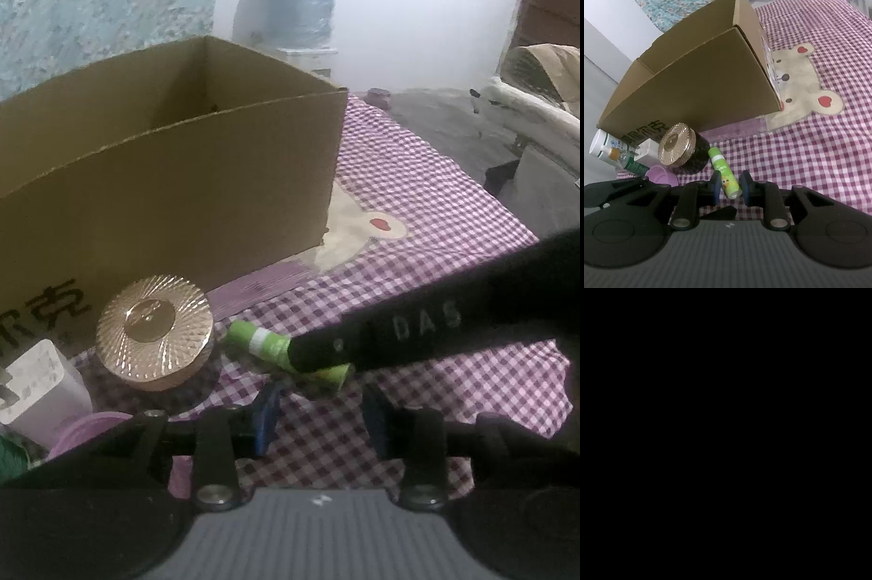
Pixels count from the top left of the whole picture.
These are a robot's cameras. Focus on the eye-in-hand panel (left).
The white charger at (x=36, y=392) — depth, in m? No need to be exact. 0.11 m.
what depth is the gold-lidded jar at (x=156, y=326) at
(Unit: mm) 141 mm.
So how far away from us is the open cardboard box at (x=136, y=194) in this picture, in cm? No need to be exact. 14 cm.
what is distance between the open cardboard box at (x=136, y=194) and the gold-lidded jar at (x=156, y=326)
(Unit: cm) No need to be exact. 6 cm.
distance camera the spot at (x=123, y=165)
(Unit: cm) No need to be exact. 13 cm.
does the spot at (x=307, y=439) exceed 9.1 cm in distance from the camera Yes.
